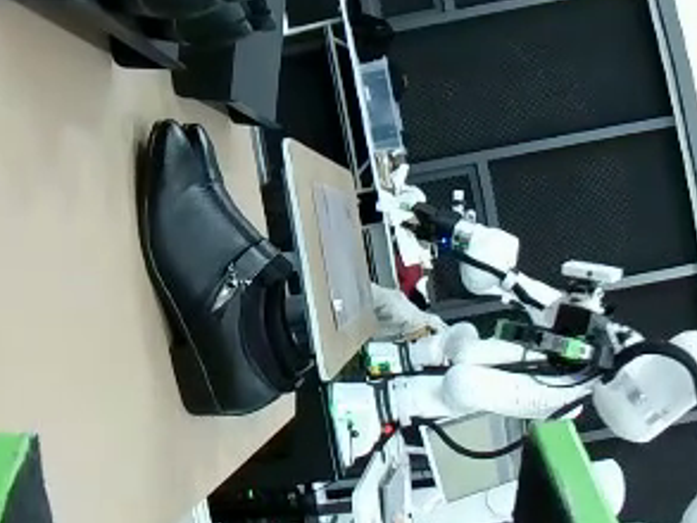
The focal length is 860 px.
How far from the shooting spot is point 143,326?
700 mm

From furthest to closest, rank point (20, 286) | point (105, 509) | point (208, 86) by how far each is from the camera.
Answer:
point (208, 86) > point (105, 509) > point (20, 286)

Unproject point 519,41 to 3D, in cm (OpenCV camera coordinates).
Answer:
(100.1, -125.8, 481.3)

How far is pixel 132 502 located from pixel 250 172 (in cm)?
62.9

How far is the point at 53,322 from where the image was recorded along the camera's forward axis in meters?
0.544

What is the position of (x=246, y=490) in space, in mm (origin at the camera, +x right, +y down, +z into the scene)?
(-268, 618, 2253)

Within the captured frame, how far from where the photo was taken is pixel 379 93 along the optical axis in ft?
16.341

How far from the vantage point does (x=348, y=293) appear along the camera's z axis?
2.649 m

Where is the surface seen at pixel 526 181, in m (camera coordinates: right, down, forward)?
(1.024, -0.447, 4.855)

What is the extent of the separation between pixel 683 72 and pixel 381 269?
1976 millimetres

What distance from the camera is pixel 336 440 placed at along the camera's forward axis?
2128mm

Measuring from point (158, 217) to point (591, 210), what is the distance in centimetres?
434.9

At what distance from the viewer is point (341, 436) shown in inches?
85.73

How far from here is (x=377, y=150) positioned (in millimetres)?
4938

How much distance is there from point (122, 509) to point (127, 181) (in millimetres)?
276

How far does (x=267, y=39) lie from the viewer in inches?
39.42

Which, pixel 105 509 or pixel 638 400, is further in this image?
pixel 638 400

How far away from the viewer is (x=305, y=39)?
5.129 metres

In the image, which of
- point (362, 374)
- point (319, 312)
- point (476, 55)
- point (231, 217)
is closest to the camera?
point (231, 217)

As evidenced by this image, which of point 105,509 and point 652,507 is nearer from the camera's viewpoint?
point 105,509

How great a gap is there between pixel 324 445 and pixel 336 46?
3441mm

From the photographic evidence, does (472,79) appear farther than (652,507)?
Yes
